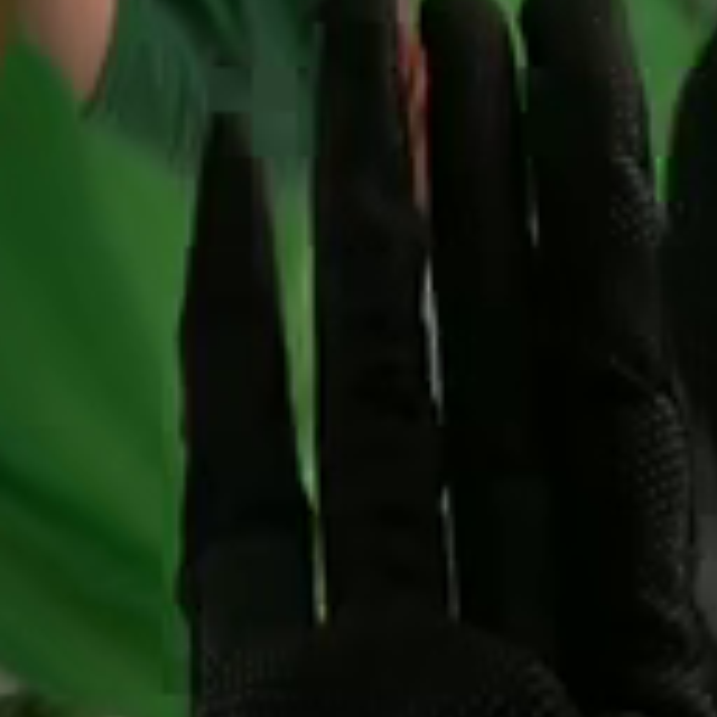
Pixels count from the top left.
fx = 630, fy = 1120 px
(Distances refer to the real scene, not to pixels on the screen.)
Prompt: How far off is point <142, 378> from point <64, 120>?
Response: Around 0.3 meters.

Prompt: How far does the camera sit from point <103, 596>?
Response: Around 1.4 meters.

Prompt: Please compute the straight-line distance between point <165, 467> and point <165, 691>.
Response: Around 0.3 meters.

Prompt: Point <159, 574> vs point <64, 120>, which is nearer the lens?
Response: Point <64, 120>.

Prompt: Where along the depth axis is point <142, 378>, counting from the camera?
Response: Around 1.3 meters.

Prompt: Point <165, 691> is how far from the camera?
Response: Around 1.5 meters.

